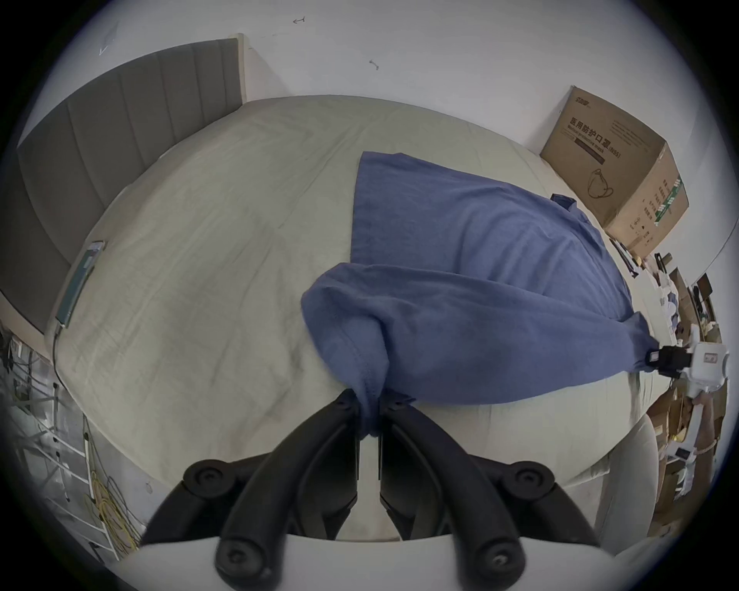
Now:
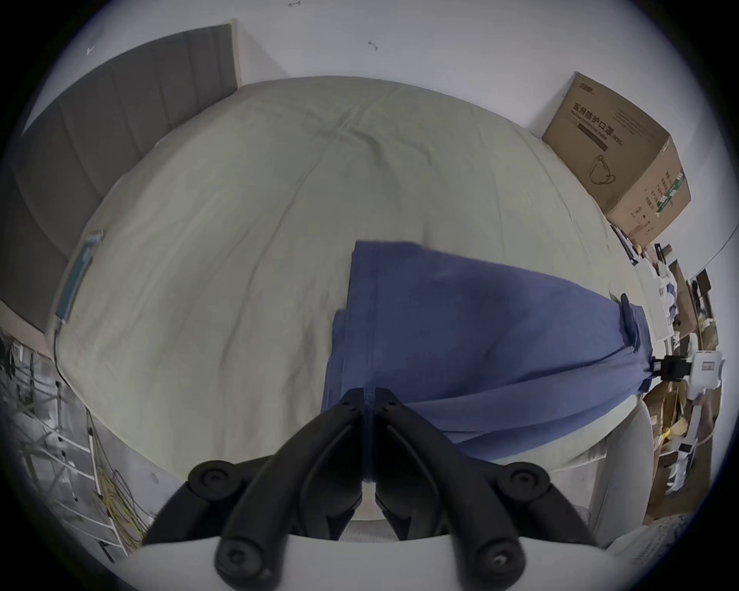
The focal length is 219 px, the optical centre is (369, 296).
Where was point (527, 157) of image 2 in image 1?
[524, 173]
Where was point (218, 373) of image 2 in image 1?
[207, 389]
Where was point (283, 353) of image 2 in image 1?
[271, 374]
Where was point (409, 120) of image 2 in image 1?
[406, 139]
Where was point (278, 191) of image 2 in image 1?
[272, 211]
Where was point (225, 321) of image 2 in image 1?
[216, 339]
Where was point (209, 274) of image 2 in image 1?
[203, 292]
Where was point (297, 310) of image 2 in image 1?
[285, 332]
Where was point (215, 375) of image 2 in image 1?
[205, 392]
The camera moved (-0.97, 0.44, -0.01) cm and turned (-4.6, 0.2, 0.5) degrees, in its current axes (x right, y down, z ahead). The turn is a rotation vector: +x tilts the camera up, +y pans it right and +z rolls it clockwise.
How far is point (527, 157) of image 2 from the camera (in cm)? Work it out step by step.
In image 1: (524, 173)
Lens distortion: too large to triangulate
Estimated depth ~ 42.0 cm
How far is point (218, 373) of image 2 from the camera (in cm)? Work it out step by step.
In image 1: (207, 389)
Lens distortion: too large to triangulate
Estimated depth ~ 12.7 cm
